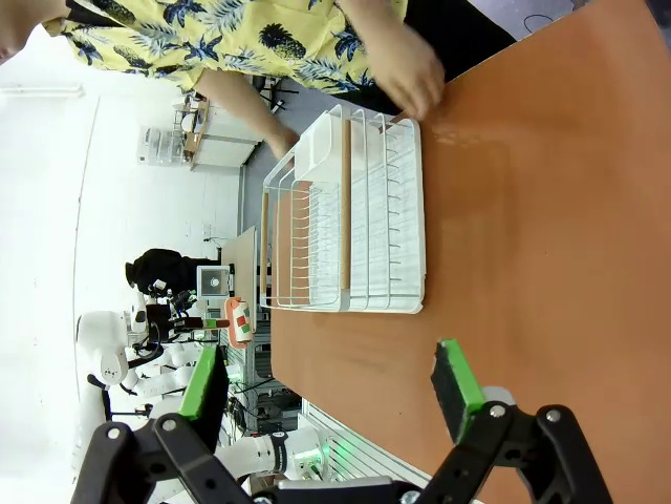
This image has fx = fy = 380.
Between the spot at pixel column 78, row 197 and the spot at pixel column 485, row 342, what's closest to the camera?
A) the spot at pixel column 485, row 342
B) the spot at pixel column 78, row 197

A) the spot at pixel column 485, row 342

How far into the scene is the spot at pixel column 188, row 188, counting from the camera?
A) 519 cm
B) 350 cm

B) 350 cm

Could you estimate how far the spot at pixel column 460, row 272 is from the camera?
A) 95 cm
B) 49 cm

B) 49 cm

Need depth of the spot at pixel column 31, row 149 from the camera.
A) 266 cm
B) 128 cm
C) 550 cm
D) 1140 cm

A) 266 cm

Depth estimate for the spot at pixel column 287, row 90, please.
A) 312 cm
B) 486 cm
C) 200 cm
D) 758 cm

A) 312 cm

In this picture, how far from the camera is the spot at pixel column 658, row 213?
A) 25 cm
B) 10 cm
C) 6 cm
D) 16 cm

A) 25 cm

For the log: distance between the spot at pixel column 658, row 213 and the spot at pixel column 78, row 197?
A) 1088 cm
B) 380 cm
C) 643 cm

B) 380 cm

